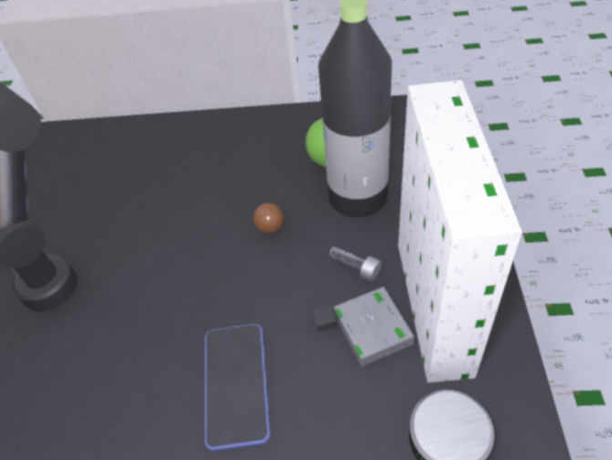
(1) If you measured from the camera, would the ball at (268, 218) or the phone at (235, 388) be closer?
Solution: That's the phone.
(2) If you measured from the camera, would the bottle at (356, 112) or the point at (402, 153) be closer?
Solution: That's the bottle at (356, 112).
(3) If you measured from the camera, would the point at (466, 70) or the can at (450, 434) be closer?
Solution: That's the can at (450, 434).
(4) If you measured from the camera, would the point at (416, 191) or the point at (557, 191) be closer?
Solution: That's the point at (416, 191).
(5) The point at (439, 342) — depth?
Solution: It's about 60.0cm away.
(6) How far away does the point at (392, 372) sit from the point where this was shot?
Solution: 68.6cm, roughly.
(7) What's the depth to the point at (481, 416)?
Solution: Close to 61.0cm.
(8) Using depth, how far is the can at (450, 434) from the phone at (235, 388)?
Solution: Best guess: 24.6cm.
